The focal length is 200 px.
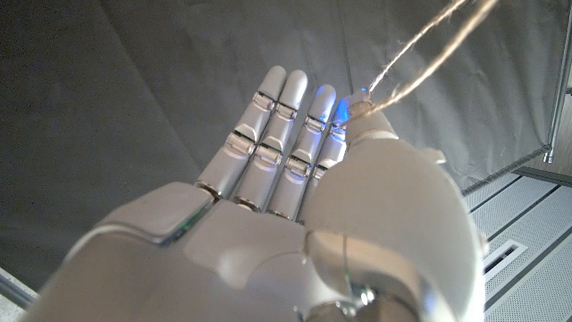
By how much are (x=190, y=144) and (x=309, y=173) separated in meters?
0.339

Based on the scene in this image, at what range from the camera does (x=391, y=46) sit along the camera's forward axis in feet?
1.491

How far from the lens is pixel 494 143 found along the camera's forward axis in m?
0.674

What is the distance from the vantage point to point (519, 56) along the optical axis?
2.007 ft

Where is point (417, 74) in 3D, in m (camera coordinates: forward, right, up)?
(0.501, 0.323, 0.217)

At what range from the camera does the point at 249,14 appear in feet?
1.150

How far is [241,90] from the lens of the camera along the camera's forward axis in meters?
0.383

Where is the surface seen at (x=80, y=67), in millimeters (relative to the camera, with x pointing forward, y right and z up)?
(305, -320, 142)

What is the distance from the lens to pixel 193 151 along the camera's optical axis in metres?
0.388

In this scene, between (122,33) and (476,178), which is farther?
(476,178)

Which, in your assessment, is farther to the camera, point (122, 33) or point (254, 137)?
point (122, 33)

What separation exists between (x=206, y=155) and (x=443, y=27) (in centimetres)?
63.2

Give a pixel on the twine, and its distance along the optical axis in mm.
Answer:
[432,67], 511 mm

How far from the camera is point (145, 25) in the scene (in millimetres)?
314

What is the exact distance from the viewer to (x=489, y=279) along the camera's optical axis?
1104mm

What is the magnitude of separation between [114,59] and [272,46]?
25.7cm

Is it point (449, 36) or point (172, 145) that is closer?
point (172, 145)

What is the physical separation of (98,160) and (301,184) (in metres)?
0.414
